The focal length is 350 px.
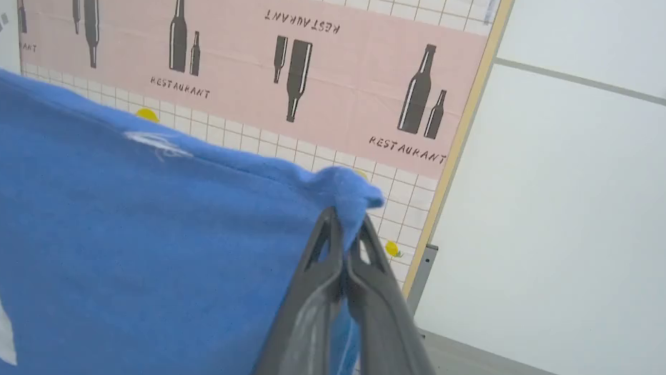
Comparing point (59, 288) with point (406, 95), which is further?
point (406, 95)

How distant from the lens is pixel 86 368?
18.3cm

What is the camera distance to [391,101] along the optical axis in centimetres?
77.0

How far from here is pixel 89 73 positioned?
923 millimetres

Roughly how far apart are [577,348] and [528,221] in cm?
43.5

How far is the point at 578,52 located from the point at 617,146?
0.803 ft

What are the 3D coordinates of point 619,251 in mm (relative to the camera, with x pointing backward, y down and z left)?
(-900, 167, -742)

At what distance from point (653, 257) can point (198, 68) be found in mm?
1240

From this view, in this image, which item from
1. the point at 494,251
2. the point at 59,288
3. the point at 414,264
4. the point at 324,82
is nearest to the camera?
the point at 59,288

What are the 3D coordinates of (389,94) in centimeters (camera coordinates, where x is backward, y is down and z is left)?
(-76.7, -20.2, -12.3)

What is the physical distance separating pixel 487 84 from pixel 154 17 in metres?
0.813

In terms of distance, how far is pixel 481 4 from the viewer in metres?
0.676

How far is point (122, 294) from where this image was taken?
0.530ft

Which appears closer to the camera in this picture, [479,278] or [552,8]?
[552,8]

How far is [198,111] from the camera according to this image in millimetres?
882

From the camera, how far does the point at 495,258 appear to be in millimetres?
983

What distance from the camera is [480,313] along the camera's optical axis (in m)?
1.049

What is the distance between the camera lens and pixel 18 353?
7.90 inches

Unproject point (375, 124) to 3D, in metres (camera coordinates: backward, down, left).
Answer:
(-0.793, -0.141, -0.097)

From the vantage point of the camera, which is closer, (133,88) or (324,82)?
(324,82)

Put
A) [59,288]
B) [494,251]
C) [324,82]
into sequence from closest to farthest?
[59,288] < [324,82] < [494,251]

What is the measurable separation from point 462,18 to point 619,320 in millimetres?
923

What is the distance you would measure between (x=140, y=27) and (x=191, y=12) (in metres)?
0.148
